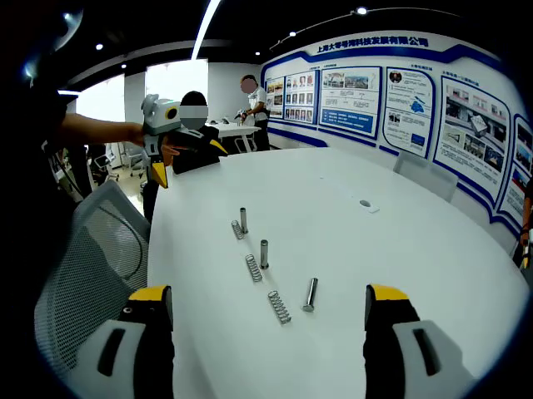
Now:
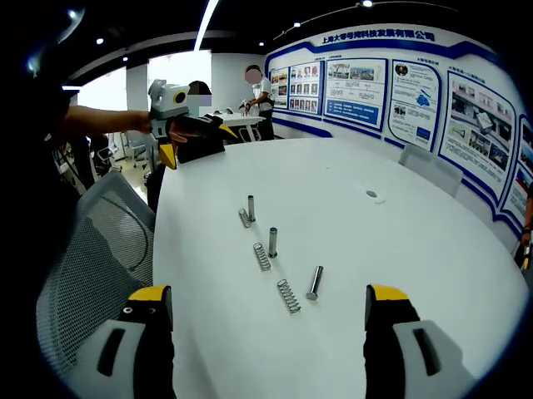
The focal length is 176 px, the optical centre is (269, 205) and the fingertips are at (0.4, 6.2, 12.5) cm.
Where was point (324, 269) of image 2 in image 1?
[319, 281]
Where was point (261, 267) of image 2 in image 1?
[252, 278]
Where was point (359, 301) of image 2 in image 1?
[355, 310]
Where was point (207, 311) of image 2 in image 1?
[202, 320]
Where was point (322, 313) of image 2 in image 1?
[318, 323]
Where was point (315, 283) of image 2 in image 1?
[311, 295]
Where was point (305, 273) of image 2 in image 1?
[300, 286]
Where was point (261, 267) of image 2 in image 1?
[253, 278]
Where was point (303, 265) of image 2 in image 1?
[296, 276]
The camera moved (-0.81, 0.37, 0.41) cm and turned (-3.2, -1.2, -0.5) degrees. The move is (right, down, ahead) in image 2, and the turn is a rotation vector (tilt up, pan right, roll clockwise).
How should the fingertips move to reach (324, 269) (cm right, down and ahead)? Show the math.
Same point in image 1: (319, 281)
Lens distortion: small
With the camera's turn undone = (319, 281) rotated by (3.2, 1.2, 0.5) degrees = (321, 270)
Disparity in x = 321 - 324 = -3 px, too small to triangulate
Estimated depth ≈ 26.8 cm
Right of the camera ≈ 9.2 cm
Down from the camera ≈ 10.6 cm
From the fingertips = (right, down, depth) - fingertips = (9.2, 10.6, 26.8) - (0.4, 6.2, 12.5) = (8.8, 4.4, 14.3) cm
Between the fingers? no
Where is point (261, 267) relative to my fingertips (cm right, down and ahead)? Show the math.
Same point in image 1: (252, 278)
Lens distortion: small
With the camera's turn undone = (252, 278) rotated by (3.2, 1.2, 0.5) degrees = (255, 266)
Disparity in x = 255 - 261 = -6 px, too small to triangulate
Estimated depth ≈ 27.2 cm
Right of the camera ≈ -1.3 cm
Down from the camera ≈ 9.9 cm
From the fingertips = (right, down, depth) - fingertips = (-1.3, 9.9, 27.2) - (0.4, 6.2, 12.5) = (-1.7, 3.7, 14.7) cm
Between the fingers? no
